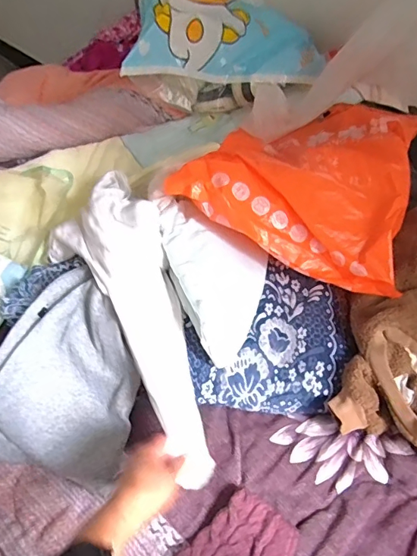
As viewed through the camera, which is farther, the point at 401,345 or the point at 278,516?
the point at 401,345

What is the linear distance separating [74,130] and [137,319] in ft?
1.59

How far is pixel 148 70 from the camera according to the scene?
87.9 centimetres

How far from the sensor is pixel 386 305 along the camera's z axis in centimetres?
66.5

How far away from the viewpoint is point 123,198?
751mm

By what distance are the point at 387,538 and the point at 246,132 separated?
71.0cm

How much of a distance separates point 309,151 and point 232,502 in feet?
1.76

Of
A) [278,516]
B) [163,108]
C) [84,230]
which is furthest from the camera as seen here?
[163,108]

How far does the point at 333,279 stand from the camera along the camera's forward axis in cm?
68.3

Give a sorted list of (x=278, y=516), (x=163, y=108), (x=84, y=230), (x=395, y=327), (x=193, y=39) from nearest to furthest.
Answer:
(x=278, y=516), (x=395, y=327), (x=84, y=230), (x=193, y=39), (x=163, y=108)

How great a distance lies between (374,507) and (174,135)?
77.2cm

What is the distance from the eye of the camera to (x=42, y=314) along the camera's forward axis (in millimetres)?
682

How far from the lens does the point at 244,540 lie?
0.56m

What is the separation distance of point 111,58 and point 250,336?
933mm

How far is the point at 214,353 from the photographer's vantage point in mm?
637

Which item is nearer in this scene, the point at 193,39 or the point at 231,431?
the point at 231,431

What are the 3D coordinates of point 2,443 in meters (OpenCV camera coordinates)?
(-0.283, 0.228, 0.629)

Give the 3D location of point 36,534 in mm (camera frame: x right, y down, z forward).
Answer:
(-220, 329, 583)

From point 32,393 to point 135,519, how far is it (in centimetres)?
27.0

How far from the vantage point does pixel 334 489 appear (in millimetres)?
603

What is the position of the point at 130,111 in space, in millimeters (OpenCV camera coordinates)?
(-162, -345, 974)

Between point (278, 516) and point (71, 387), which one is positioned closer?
point (278, 516)

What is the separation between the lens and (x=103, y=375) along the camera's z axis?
64.3cm
